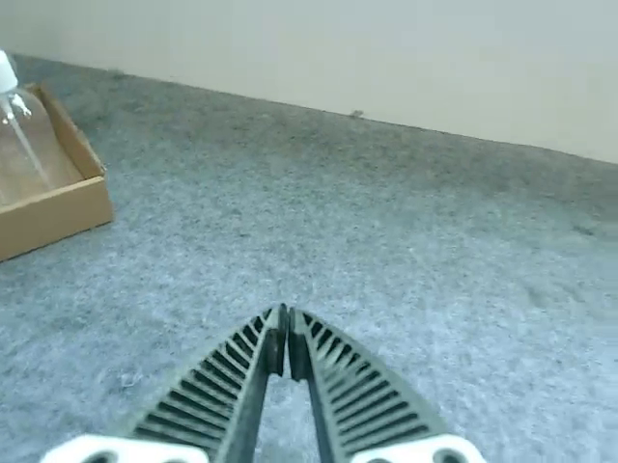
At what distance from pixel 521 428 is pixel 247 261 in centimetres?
20.4

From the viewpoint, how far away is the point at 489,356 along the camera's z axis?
0.29 metres

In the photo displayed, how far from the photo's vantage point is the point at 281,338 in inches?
4.70

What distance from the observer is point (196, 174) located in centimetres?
38.2

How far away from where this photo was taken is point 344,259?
1.085 ft

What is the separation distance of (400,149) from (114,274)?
0.29m

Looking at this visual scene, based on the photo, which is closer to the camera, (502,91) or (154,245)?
(154,245)

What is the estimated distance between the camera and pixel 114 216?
13.12 inches

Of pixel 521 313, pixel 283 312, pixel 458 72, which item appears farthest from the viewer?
pixel 458 72

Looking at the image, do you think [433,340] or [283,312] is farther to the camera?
[433,340]

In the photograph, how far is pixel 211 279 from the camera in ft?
0.99

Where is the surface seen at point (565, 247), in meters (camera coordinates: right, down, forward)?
(0.208, 0.013, 0.372)

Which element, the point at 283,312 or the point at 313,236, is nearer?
the point at 283,312

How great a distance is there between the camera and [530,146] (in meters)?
0.48

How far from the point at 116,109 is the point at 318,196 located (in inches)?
9.01

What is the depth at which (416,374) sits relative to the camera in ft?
0.89

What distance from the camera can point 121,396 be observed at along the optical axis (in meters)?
0.24

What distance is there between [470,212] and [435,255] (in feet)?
0.23

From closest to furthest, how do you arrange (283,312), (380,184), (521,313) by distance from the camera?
(283,312)
(521,313)
(380,184)

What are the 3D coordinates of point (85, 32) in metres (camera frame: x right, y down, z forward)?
(-0.250, -0.213, 0.465)

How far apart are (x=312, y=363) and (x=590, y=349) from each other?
279mm

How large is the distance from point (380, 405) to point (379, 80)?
1.361ft

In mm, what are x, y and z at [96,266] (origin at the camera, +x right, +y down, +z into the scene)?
(-153, 24, 298)
